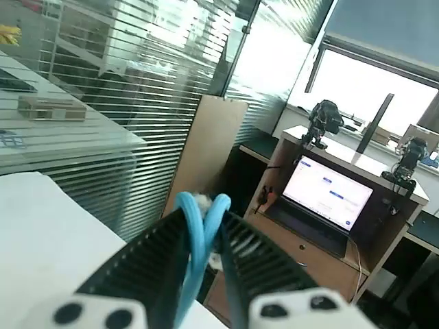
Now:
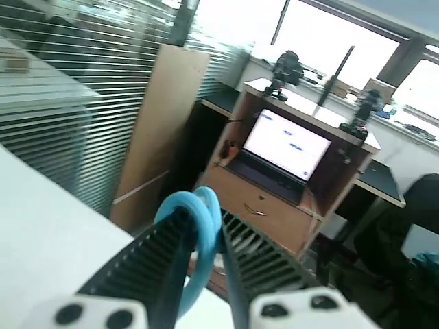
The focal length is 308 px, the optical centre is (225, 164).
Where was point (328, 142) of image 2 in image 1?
[370, 190]
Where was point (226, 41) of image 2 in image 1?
[263, 90]
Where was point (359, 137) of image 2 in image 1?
[406, 187]
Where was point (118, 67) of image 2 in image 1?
[161, 116]
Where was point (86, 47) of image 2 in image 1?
[134, 99]
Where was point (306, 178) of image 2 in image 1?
[349, 228]
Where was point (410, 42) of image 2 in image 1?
out of view
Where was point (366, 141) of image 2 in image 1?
[414, 192]
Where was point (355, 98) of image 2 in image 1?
[396, 145]
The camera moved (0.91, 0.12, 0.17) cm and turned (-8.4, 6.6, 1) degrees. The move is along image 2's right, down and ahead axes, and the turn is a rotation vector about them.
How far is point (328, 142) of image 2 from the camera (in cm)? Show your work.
Match in image 1: (370, 190)
Lens distortion: small
With the camera's turn undone = (370, 190) rotated by (8.4, -6.6, -1) degrees = (329, 142)
Shift in x = 329 − 328 = 1 px, too small to triangulate
Depth ≈ 134.9 cm
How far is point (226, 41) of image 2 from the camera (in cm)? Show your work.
Match in image 1: (263, 90)
Lens distortion: small
With the camera's turn undone = (263, 90) rotated by (8.4, -6.6, -1) degrees = (226, 40)
Shift in y = 40 − 41 = -1 px, too small to triangulate
Depth ≈ 165.4 cm
